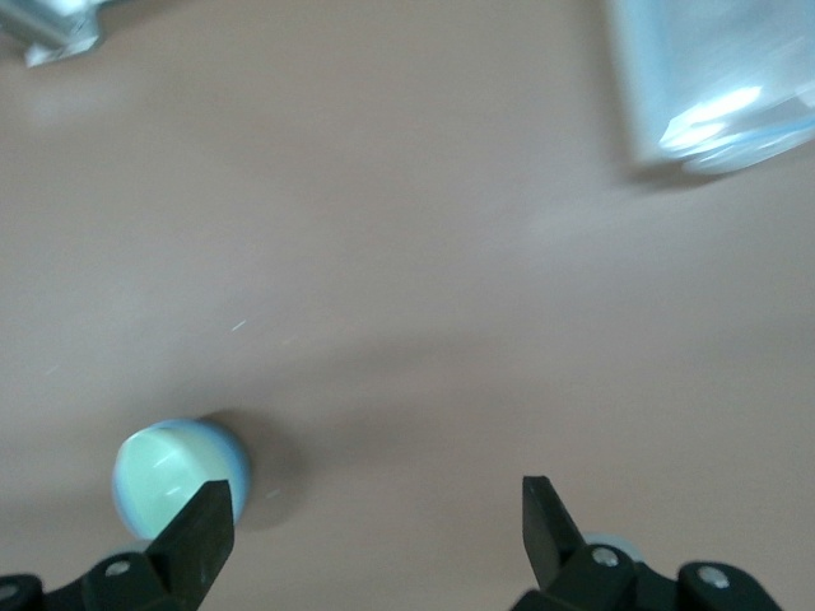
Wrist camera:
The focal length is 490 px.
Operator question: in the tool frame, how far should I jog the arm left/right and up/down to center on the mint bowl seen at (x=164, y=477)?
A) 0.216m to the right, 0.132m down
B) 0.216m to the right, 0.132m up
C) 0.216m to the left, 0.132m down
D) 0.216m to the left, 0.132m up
C

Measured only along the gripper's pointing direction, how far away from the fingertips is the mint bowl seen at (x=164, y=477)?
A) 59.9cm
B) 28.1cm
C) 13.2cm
B

